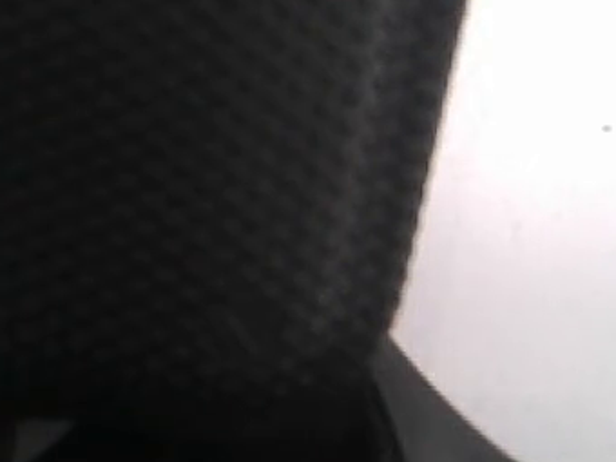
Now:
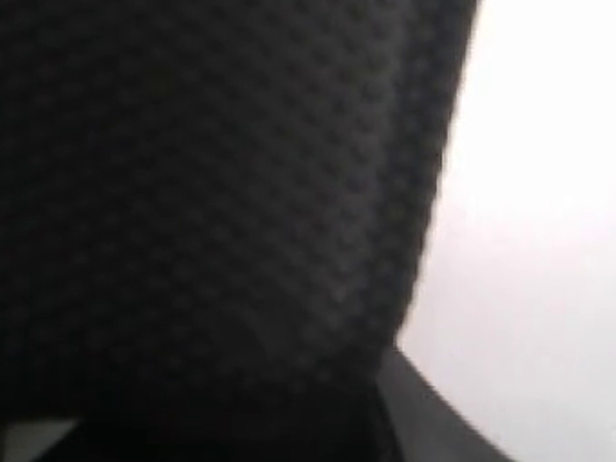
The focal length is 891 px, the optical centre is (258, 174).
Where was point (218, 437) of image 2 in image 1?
on the gripper
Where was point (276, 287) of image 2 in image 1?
moved
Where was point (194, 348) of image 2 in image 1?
moved
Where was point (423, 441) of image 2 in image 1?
on the gripper
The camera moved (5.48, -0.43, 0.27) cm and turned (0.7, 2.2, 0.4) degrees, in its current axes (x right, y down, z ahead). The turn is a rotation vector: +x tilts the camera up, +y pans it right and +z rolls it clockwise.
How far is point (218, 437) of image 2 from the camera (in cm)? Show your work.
Same point in image 1: it moves with the camera, so can't triangulate
Depth by eye: about 8.2 cm
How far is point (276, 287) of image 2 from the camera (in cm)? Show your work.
Same point in image 1: it moved, so can't triangulate
Depth by eye: about 8.0 cm
